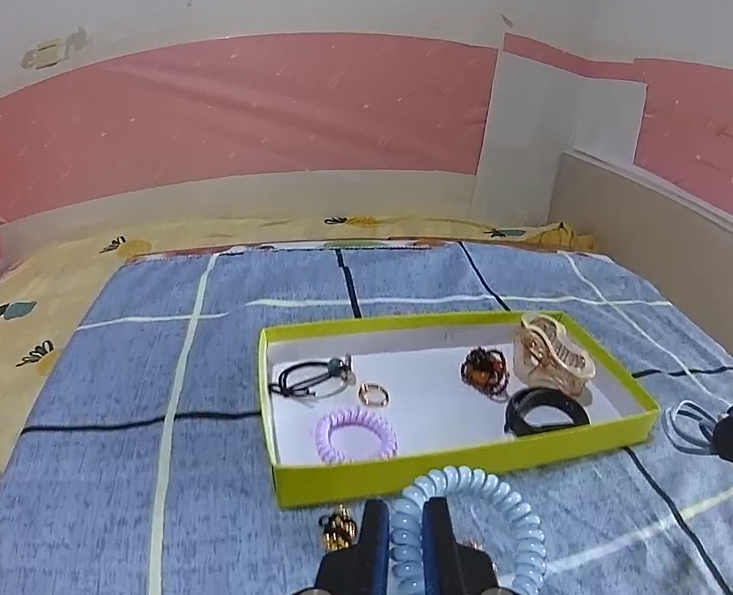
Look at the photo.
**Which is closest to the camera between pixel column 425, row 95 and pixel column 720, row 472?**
pixel column 720, row 472

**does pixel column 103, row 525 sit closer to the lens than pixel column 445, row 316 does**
yes

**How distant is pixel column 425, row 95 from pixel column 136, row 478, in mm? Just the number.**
1395

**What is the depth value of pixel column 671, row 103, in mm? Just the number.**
989

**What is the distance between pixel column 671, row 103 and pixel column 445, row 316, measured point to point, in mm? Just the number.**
1162

